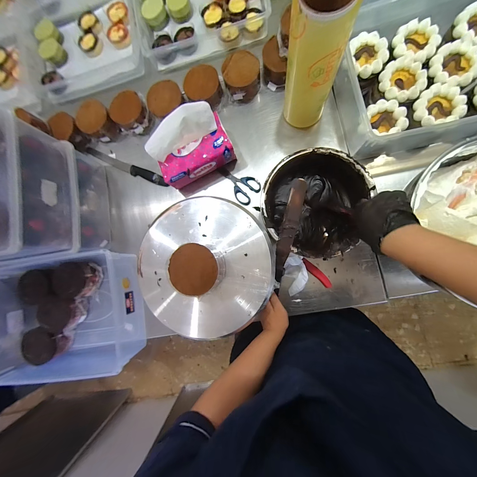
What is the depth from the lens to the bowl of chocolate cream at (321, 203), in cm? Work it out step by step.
Edge pixels: (261, 191), (377, 192)
Real span parallel to the image plane: about 27.5 cm
Apparent span = sqrt((377 - 261)^2 + (192 - 191)^2) = 116 px
Focal length: about 210 px
Depth = focal length * real span / apparent span = 210 * 27.5 / 116 = 49.8 cm
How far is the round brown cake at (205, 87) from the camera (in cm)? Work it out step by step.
Edge pixels: (212, 66), (213, 109)
Real span parallel to the image plane: about 11.8 cm
Apparent span = sqrt((213 - 212)^2 + (109 - 66)^2) = 43 px
Depth = focal length * real span / apparent span = 210 * 11.8 / 43 = 57.6 cm
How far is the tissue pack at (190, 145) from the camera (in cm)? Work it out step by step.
Edge pixels: (147, 153), (218, 116)
Real span parallel to the image plane: about 19.8 cm
Apparent span = sqrt((218 - 147)^2 + (153 - 116)^2) = 80 px
Depth = focal length * real span / apparent span = 210 * 19.8 / 80 = 52.0 cm
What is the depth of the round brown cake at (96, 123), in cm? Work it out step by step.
Edge pixels: (88, 99), (114, 141)
Real span parallel to the image plane: about 14.6 cm
Apparent span = sqrt((114 - 88)^2 + (141 - 99)^2) = 49 px
Depth = focal length * real span / apparent span = 210 * 14.6 / 49 = 62.6 cm
